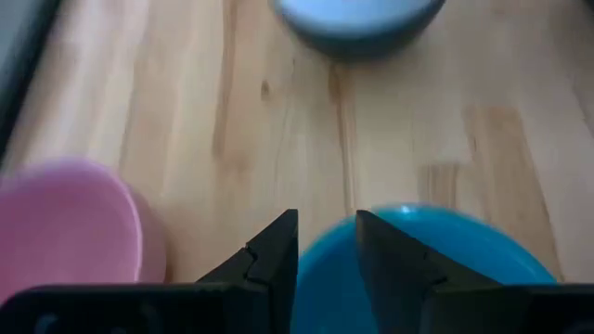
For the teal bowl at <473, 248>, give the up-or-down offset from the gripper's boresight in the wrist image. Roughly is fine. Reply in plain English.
Move 5 centimeters down.
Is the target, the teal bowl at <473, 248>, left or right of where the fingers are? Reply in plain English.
Confirmed: right.
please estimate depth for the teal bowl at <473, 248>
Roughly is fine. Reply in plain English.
Estimated at 18 centimeters.
